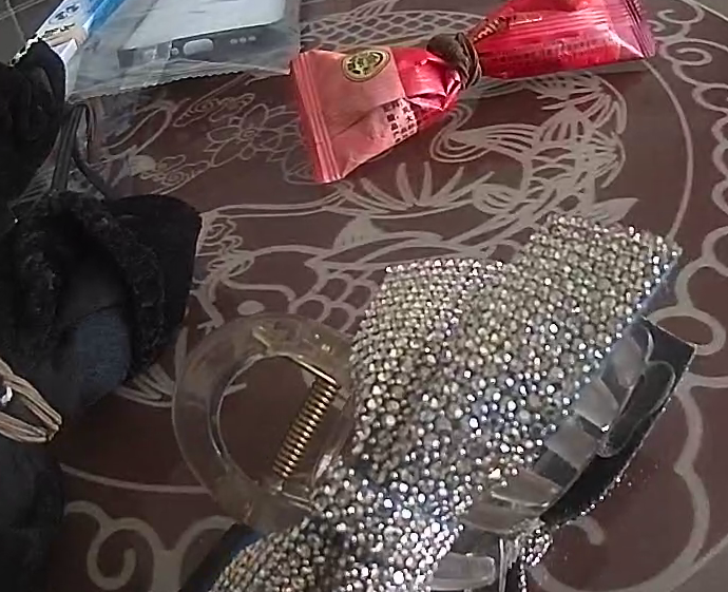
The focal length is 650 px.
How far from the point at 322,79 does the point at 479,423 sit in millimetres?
144

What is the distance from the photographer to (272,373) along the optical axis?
15.3 cm

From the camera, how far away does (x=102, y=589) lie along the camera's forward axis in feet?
0.416

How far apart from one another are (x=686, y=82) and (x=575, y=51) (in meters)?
0.042

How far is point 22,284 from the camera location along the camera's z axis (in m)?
0.135

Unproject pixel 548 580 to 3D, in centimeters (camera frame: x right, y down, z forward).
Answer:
(3.1, 5.2, 10.6)

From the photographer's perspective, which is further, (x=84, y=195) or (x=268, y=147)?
(x=268, y=147)

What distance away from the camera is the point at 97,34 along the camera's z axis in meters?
0.257

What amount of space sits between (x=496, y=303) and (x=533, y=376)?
0.011 m

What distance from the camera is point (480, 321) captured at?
0.266 ft

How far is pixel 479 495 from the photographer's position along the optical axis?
7.5 cm

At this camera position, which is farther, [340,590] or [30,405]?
[30,405]

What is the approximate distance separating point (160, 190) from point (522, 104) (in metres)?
0.124

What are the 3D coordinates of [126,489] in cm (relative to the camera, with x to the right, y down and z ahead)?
(-5.8, 4.3, 14.2)

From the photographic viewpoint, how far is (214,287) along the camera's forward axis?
6.96 inches

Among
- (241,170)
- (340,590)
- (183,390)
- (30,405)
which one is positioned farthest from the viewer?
(241,170)

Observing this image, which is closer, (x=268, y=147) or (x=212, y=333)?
(x=212, y=333)

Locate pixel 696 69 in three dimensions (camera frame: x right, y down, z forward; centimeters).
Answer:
(11.3, -8.4, 20.0)

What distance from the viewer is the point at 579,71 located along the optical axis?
209mm

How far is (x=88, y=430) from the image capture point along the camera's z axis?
0.512ft

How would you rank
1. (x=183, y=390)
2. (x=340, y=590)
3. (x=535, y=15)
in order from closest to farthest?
(x=340, y=590) → (x=183, y=390) → (x=535, y=15)

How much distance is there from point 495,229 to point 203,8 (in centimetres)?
17.9

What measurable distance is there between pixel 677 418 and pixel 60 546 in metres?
0.144
